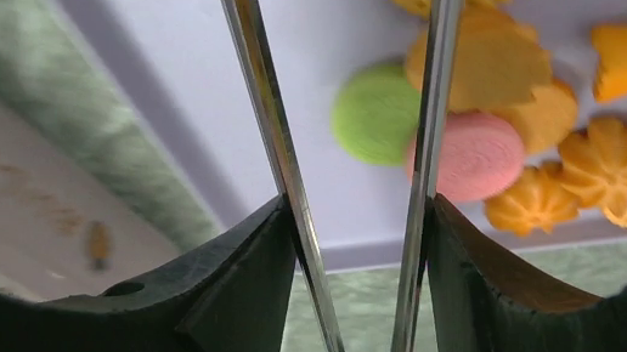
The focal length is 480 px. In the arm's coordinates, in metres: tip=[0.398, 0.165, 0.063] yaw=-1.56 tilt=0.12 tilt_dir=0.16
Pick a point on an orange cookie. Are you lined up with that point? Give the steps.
Orange cookie: pixel (536, 202)
Spot straight below the gripper: (365, 131)
Offset right in the picture ≈ 0.071 m
Offset up in the picture ≈ -0.039 m
Picture right, in the arm's axes = (cos(yaw), sin(yaw)) = (cos(-1.56), sin(-1.56)) = (0.011, -1.000)
Picture up, in the arm's axes = (-sin(yaw), cos(yaw)) = (1.000, 0.011)
Move = offset right × picture right + offset up × picture up = 0.071 × (0.011, -1.000) + (-0.039) × (1.000, 0.011) = (-0.038, -0.071) m
Goal = tip + move = (0.398, 0.165) + (-0.038, -0.071) = (0.360, 0.094) m
Distance to move = √((-0.038)² + (-0.071)²) = 0.081 m
Lined up (within 0.02 m)? 0.081 ≥ 0.02, so no
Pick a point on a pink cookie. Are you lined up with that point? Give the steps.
Pink cookie: pixel (483, 149)
Spot straight below the gripper: (365, 131)
Offset right in the picture ≈ 0.042 m
Offset up in the picture ≈ -0.001 m
Picture right, in the arm's axes = (cos(yaw), sin(yaw)) = (cos(-1.56), sin(-1.56)) = (0.011, -1.000)
Picture up, in the arm's axes = (-sin(yaw), cos(yaw)) = (1.000, 0.011)
Move = offset right × picture right + offset up × picture up = 0.042 × (0.011, -1.000) + (-0.001) × (1.000, 0.011) = (-0.001, -0.042) m
Goal = tip + move = (0.398, 0.165) + (-0.001, -0.042) = (0.397, 0.123) m
Distance to move = √((-0.001)² + (-0.042)²) = 0.042 m
Lined up (within 0.02 m)? 0.042 ≥ 0.02, so no
